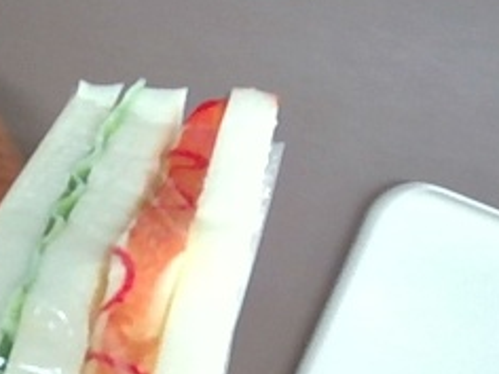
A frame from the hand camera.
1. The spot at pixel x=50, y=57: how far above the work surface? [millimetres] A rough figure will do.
approx. 0 mm
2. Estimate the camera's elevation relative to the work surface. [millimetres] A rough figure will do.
approx. 534 mm
